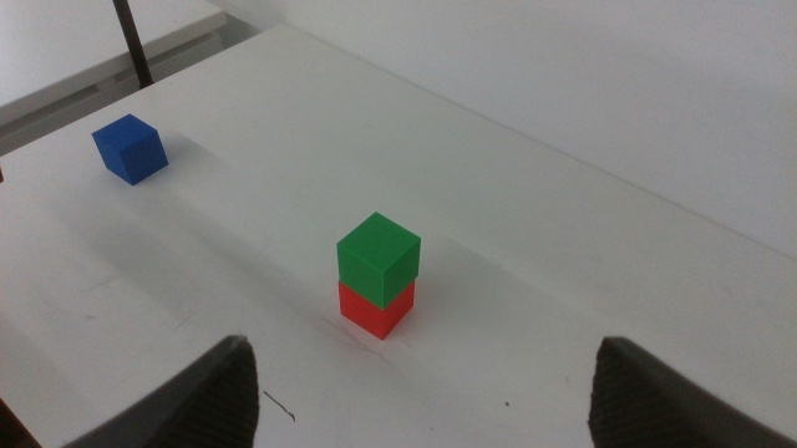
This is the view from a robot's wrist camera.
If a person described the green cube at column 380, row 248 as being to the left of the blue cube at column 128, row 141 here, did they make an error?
yes
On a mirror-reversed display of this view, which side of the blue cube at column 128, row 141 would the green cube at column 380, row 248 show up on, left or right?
left
